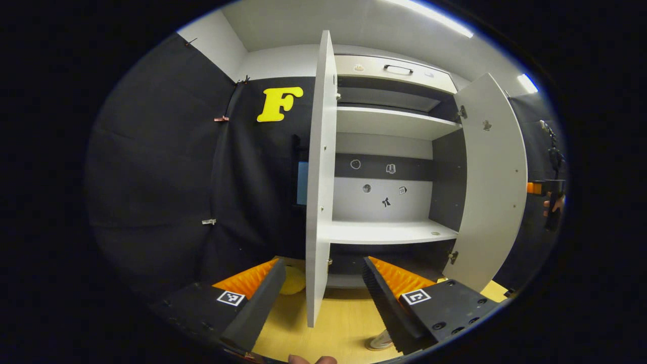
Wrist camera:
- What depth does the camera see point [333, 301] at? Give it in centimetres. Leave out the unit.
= 47.5
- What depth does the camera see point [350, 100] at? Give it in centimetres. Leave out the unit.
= 65.7
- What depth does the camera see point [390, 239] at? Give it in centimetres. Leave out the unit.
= 44.4
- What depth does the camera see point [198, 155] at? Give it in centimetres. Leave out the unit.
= 69.3
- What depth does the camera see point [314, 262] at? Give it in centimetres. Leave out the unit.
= 20.7
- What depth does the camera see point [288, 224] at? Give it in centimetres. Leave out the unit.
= 91.5
